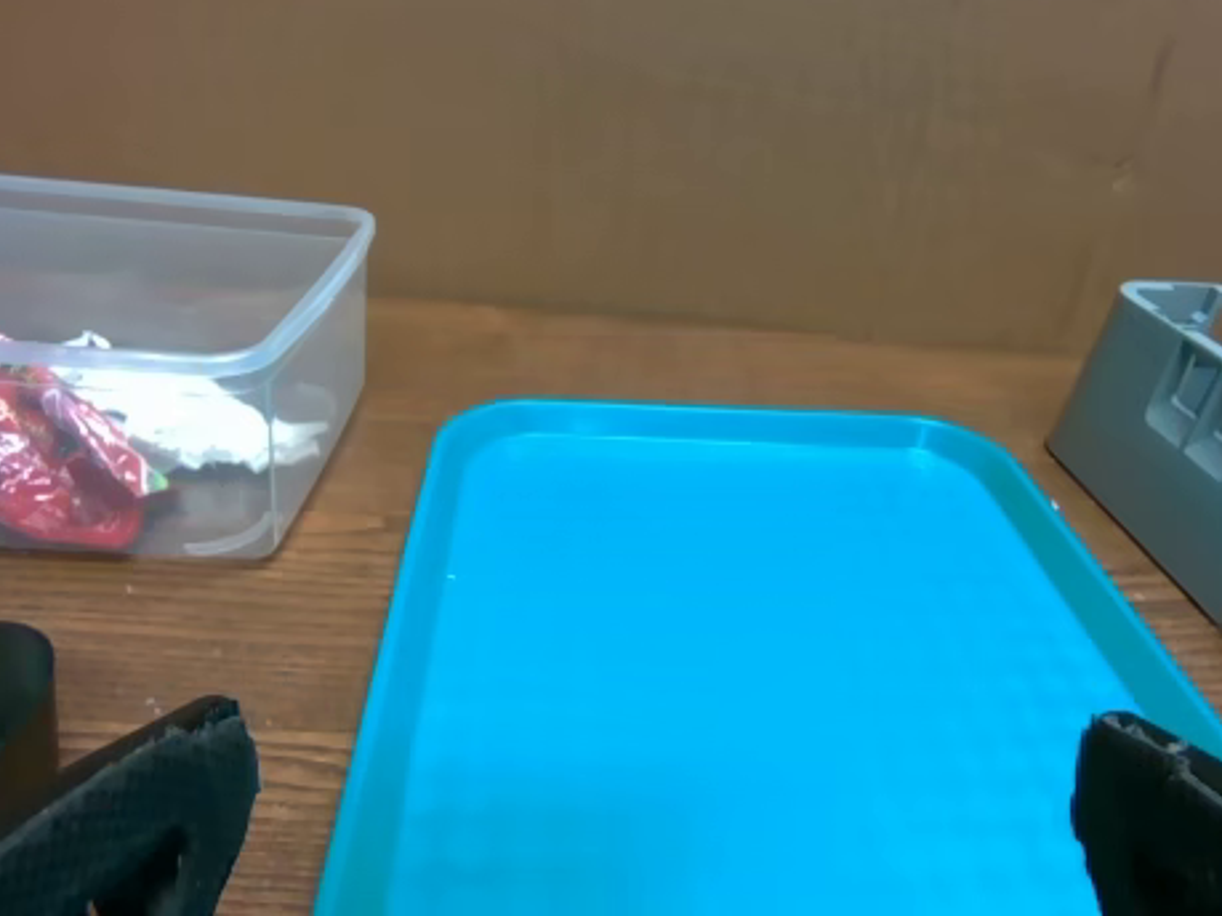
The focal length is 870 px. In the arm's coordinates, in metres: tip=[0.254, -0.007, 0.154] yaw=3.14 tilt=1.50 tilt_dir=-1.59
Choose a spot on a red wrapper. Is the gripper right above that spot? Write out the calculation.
Red wrapper: at (1, 446)
Spot straight below the gripper: below the image
Error right in the image ≈ -0.227 m
Error up in the image ≈ 0.201 m
Image right, in the arm's axes = (cos(yaw), sin(yaw)) = (cos(3.14), sin(3.14)) = (-1.000, 0.002)
Image up, in the arm's axes = (-sin(yaw), cos(yaw)) = (-0.002, -1.000)
Move = error right * image right + error up * image up = -0.227 * (-1.000, 0.002) + 0.201 * (-0.002, -1.000) = (0.227, -0.201) m
Target = tip + move = (0.254, -0.007) + (0.227, -0.201) = (0.481, -0.208) m
Length of the move = sqrt(0.227^2 + (-0.201)^2) = 0.303 m
Lined up (within 0.02 m)? 0.303 >= 0.02, so no
